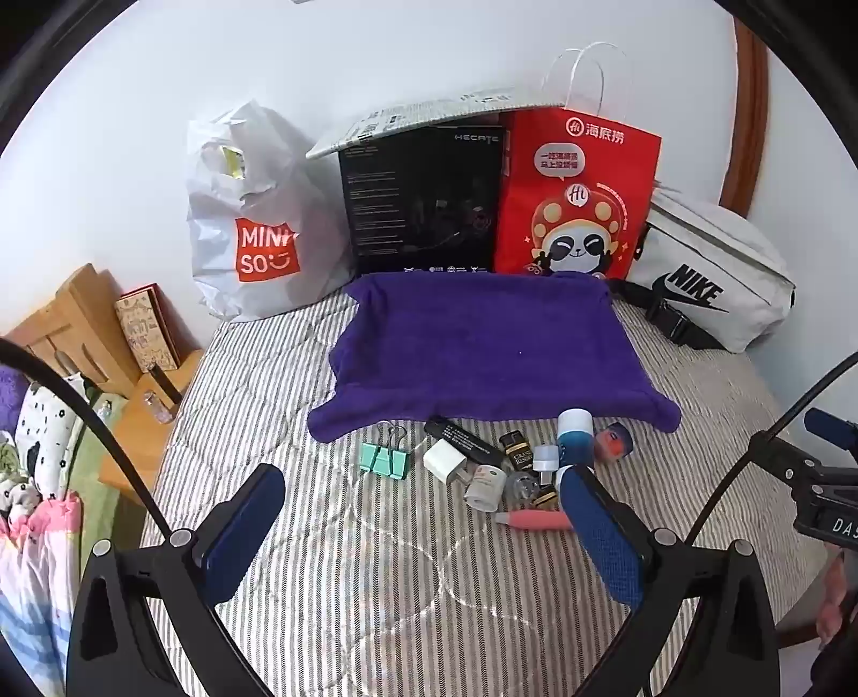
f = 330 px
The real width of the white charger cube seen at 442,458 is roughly 30 millimeters.
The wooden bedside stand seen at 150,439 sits 499 millimeters from the camera.
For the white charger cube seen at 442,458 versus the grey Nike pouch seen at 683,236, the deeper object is the grey Nike pouch.
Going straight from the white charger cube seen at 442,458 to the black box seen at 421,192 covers 328 millimeters.
